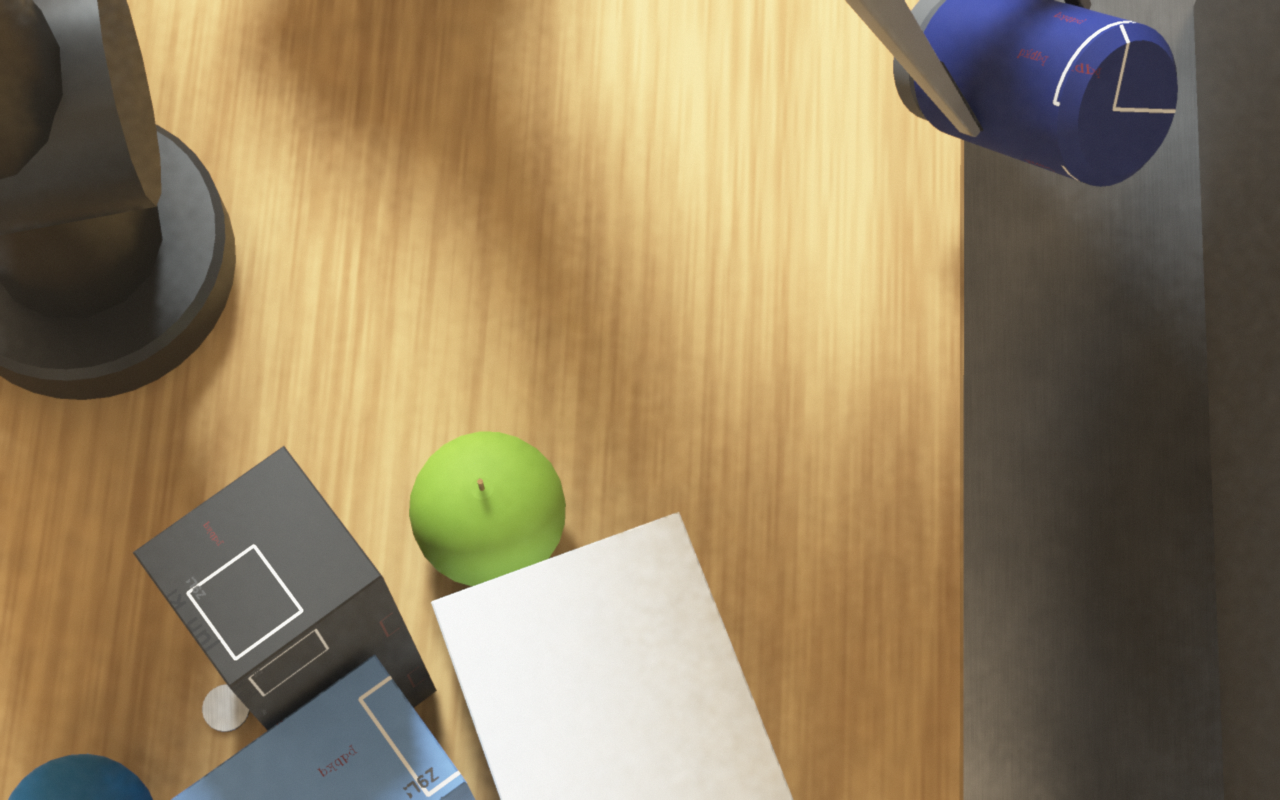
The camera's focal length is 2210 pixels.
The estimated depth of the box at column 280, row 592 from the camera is 0.81 metres.
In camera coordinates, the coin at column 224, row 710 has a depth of 1.00 metres.
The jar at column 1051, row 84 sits 0.92 metres from the camera.
